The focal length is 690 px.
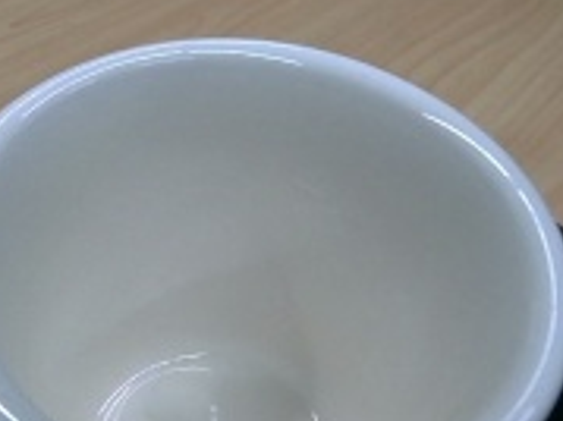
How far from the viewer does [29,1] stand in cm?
37.8

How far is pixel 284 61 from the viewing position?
4.06 inches

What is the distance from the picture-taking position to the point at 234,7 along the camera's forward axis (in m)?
0.394

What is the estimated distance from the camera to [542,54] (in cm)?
39.3

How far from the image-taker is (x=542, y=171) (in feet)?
1.067

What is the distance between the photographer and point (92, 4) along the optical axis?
0.381 meters

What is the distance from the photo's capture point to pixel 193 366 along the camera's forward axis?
0.130 metres
